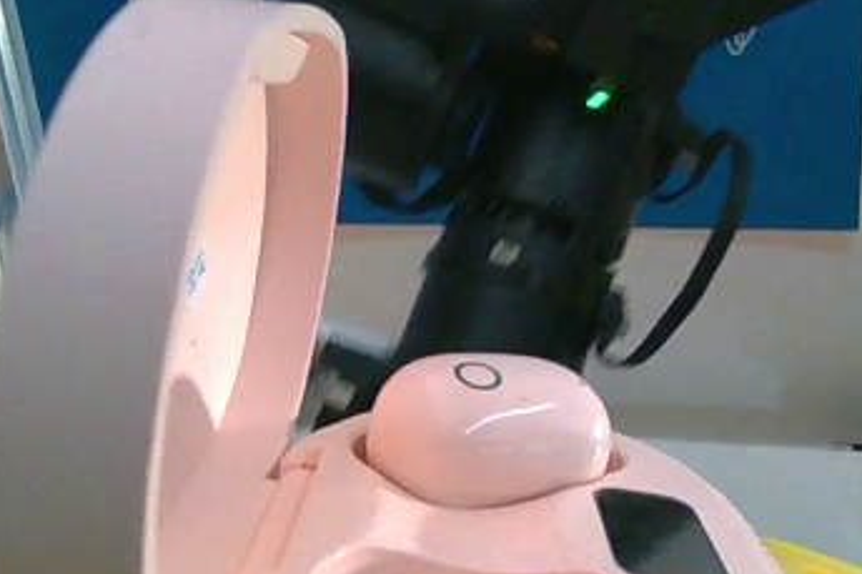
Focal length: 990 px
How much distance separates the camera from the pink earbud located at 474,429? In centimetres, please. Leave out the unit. 8.5
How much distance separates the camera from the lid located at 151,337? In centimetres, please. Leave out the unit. 5.1
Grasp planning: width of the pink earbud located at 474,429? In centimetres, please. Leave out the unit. 2.2
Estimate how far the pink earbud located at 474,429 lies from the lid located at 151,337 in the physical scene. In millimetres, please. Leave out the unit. 40
